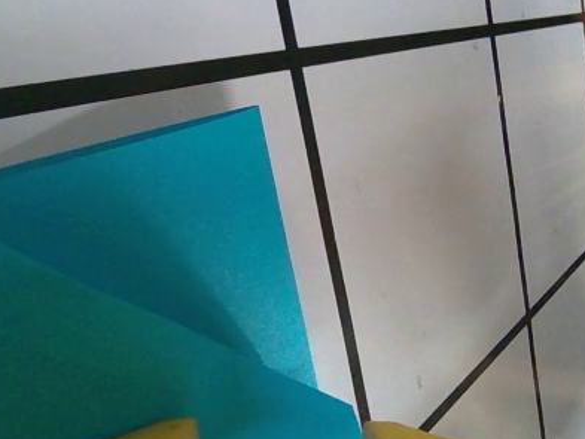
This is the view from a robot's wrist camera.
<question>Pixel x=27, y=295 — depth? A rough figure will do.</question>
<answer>7 centimeters</answer>
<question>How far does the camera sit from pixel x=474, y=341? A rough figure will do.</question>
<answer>18 centimeters</answer>
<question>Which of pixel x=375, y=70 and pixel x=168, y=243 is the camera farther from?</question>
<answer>pixel x=375, y=70</answer>
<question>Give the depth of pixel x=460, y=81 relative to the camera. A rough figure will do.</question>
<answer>18 centimeters</answer>
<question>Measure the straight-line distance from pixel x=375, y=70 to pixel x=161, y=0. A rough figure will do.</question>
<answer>6 centimeters</answer>
